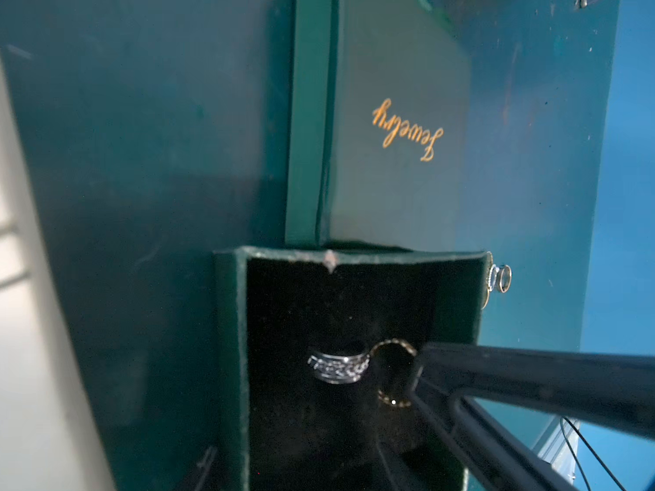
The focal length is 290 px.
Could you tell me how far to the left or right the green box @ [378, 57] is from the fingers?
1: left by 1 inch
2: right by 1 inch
2
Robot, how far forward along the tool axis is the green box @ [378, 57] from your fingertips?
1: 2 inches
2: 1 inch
1
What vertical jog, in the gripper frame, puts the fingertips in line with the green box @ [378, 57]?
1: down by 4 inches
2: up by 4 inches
2
